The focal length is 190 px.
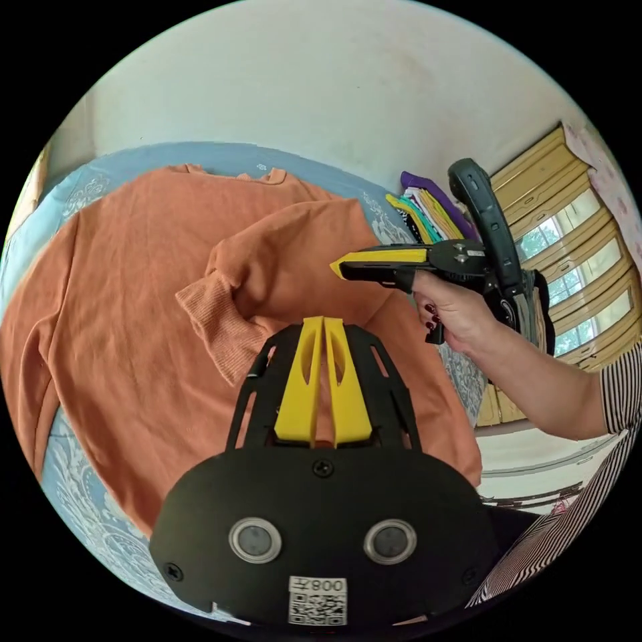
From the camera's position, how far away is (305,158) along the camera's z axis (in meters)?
0.52

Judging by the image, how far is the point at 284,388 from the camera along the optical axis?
78mm

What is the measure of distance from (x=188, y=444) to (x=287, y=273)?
26.7 centimetres

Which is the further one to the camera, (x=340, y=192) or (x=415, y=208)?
(x=415, y=208)

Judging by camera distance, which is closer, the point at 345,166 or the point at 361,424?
the point at 361,424

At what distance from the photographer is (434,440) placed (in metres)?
0.34

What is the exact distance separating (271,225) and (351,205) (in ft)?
0.97

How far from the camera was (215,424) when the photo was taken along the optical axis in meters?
0.18

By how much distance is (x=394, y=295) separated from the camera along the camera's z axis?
17.29 inches

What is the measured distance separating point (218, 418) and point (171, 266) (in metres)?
0.22

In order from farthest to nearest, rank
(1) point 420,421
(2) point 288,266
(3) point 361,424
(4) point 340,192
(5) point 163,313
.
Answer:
(4) point 340,192
(1) point 420,421
(2) point 288,266
(5) point 163,313
(3) point 361,424

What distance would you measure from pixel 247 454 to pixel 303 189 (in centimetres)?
48.7

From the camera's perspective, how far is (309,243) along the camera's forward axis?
31.3 cm

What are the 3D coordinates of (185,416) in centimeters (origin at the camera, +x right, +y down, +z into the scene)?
(-16.2, 10.4, 16.9)

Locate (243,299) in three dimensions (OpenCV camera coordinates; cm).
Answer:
(-9.8, -3.4, 21.5)

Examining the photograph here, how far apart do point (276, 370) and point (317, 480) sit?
52 mm

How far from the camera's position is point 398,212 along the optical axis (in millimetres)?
764

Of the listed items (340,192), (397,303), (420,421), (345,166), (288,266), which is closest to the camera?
(288,266)

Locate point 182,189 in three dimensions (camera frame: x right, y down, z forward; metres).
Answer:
(-0.237, -0.230, 0.207)

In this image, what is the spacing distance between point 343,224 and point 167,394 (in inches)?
17.76

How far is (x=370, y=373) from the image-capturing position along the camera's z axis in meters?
0.09

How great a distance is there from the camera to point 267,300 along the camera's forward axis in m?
0.25

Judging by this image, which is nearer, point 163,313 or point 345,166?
point 163,313
